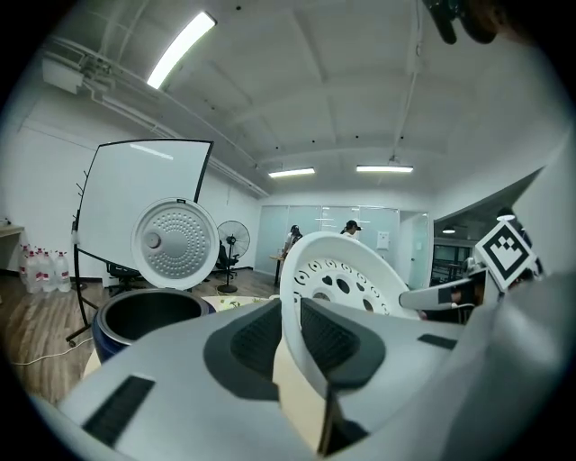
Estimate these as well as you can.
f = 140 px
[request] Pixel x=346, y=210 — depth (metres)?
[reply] 3.793 m
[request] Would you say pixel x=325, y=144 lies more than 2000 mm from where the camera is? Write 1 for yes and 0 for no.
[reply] 1
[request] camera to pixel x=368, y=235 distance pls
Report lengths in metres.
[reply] 3.449 m
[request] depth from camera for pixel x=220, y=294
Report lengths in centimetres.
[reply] 226.0 cm
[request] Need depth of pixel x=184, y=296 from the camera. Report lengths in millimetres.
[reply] 277 mm
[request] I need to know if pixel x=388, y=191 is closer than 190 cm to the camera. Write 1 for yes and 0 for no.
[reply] 0
